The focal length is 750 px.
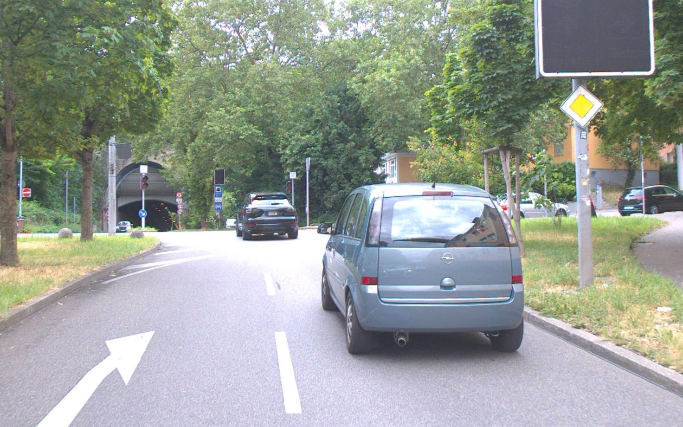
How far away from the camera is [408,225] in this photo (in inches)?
258

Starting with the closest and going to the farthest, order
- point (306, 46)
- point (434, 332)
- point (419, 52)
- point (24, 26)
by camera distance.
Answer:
point (434, 332) < point (24, 26) < point (419, 52) < point (306, 46)

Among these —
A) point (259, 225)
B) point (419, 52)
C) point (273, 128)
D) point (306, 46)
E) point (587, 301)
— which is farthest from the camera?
point (306, 46)

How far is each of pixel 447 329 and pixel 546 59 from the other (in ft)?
16.4

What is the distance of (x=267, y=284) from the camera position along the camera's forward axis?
12.4m

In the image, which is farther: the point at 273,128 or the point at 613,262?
the point at 273,128

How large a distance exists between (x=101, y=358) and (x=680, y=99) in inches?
337

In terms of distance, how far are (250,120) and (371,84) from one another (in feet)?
29.5

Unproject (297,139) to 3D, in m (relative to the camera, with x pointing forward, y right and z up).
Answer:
(48.88, -2.90, 4.66)

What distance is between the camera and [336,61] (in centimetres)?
5194

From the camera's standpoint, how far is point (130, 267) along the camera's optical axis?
15559mm

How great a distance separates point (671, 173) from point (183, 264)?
5492 cm

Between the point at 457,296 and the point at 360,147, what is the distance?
141 ft

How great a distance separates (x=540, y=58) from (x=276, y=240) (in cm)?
1765

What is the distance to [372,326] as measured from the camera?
21.0 ft

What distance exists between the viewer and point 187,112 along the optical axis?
2225 inches

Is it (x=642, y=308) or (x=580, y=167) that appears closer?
(x=642, y=308)

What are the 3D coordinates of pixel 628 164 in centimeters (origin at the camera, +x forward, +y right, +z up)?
(5931, 2237, 364)

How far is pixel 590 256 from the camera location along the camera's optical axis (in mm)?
14709

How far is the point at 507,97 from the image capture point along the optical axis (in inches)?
577

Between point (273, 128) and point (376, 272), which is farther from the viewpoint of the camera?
point (273, 128)

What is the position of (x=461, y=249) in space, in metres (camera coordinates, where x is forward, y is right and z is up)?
(6.29, 1.00, -0.29)

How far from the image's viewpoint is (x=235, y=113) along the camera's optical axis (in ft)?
160
